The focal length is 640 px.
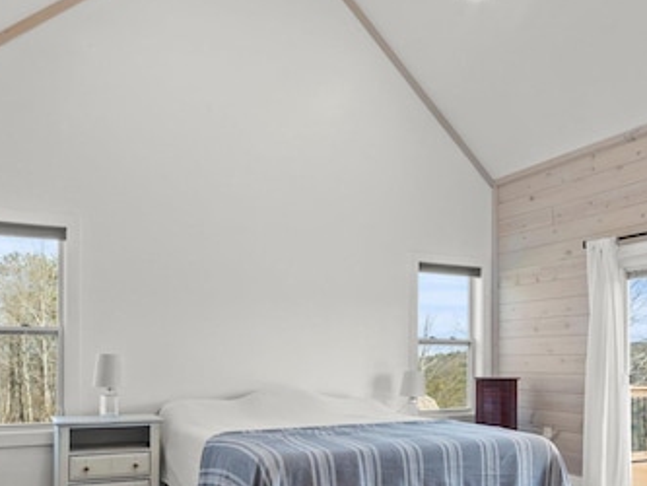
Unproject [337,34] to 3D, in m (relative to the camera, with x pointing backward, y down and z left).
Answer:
(-5.65, -1.73, -0.10)

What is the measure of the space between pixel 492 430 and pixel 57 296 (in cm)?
303

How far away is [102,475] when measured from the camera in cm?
390

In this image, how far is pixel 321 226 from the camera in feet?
17.8

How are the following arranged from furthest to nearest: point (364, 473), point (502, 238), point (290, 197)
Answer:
point (502, 238) → point (290, 197) → point (364, 473)

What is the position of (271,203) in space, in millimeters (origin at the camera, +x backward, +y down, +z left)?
(-5212, -308, 431)

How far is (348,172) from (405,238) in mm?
784

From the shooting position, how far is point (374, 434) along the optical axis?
11.8 ft

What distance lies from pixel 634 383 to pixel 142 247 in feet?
12.6

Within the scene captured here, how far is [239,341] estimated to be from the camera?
4918 mm

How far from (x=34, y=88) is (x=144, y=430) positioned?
246 centimetres

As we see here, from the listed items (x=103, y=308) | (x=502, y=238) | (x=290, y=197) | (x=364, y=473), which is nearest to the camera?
(x=364, y=473)

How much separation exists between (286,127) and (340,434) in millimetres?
2712

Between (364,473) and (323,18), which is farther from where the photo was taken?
(323,18)

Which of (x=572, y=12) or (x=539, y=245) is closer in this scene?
(x=572, y=12)

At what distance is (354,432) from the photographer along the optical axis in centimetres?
368

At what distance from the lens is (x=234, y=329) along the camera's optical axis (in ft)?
16.1

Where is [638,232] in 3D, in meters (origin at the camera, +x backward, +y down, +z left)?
(-4.97, -0.06, -2.32)

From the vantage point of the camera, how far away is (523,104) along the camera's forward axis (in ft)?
18.1

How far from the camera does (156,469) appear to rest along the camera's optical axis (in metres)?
4.07

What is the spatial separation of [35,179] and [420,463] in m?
3.13

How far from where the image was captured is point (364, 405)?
4983 millimetres
